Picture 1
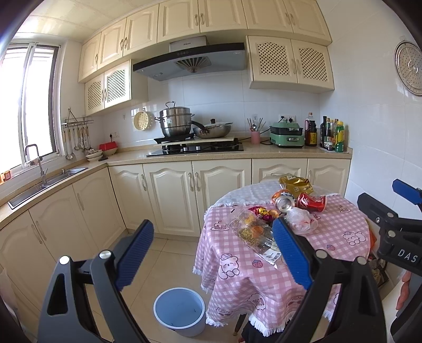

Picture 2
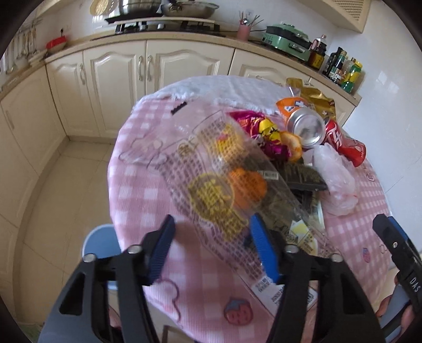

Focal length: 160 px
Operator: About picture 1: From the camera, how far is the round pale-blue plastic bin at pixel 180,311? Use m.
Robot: about 0.68 m
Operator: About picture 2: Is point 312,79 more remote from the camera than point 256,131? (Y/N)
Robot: Y
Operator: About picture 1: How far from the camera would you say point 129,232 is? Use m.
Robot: about 1.48 m
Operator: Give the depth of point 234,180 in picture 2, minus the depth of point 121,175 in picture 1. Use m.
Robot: -1.11 m
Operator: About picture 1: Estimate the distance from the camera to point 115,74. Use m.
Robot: about 1.21 m
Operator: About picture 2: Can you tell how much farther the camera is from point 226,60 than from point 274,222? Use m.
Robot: about 0.47 m
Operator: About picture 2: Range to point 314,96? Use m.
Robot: about 0.28 m
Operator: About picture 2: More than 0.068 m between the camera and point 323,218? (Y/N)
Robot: Y
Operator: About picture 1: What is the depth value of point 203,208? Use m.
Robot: about 1.23 m
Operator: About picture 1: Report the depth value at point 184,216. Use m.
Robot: about 1.29 m
